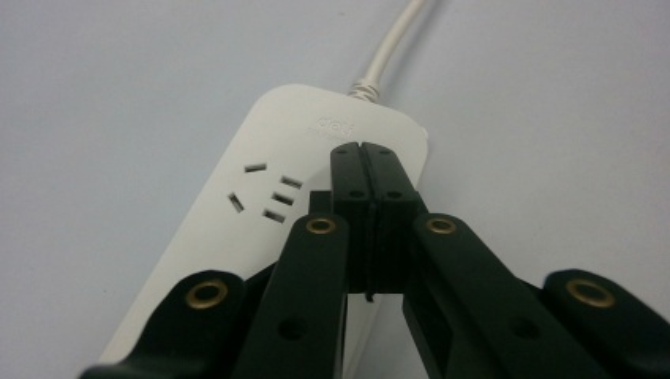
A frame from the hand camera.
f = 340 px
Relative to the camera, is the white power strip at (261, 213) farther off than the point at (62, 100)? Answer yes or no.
no

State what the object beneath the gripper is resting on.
The power strip is resting on a plain, pale grey surface.

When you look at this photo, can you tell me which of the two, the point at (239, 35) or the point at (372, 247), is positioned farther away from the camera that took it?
point at (239, 35)

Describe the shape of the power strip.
Long rectangle with rounded corners

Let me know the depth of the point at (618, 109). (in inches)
5.9

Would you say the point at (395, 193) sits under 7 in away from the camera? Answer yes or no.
yes

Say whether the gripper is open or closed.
Closed

